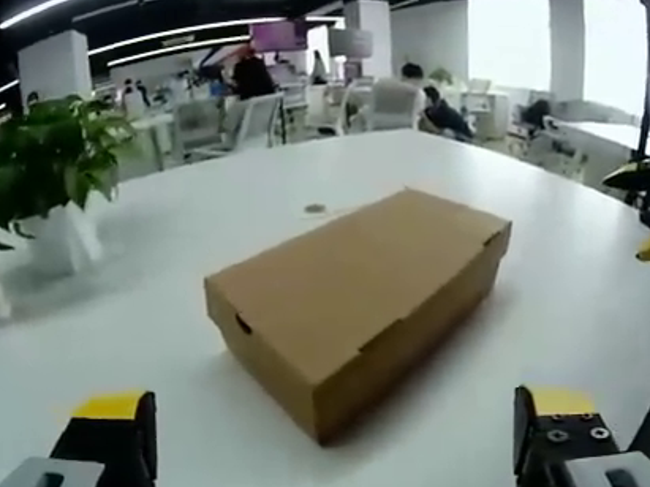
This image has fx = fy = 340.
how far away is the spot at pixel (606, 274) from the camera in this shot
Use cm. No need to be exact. 37 cm
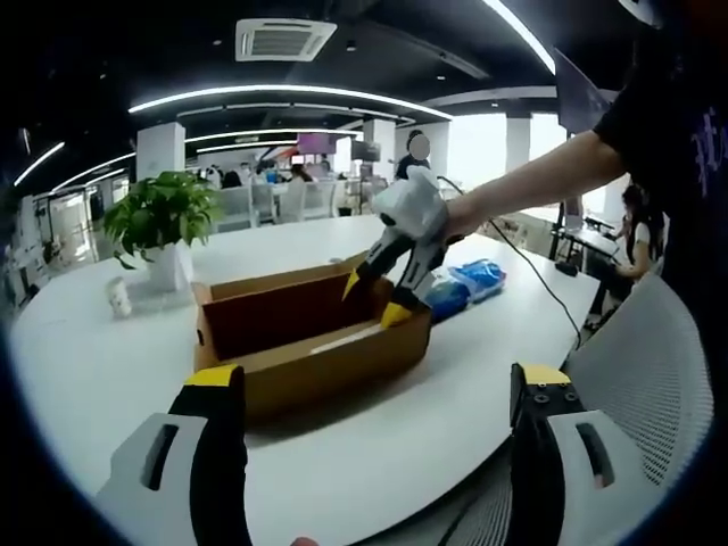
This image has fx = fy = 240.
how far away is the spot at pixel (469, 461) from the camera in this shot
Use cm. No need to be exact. 17 cm
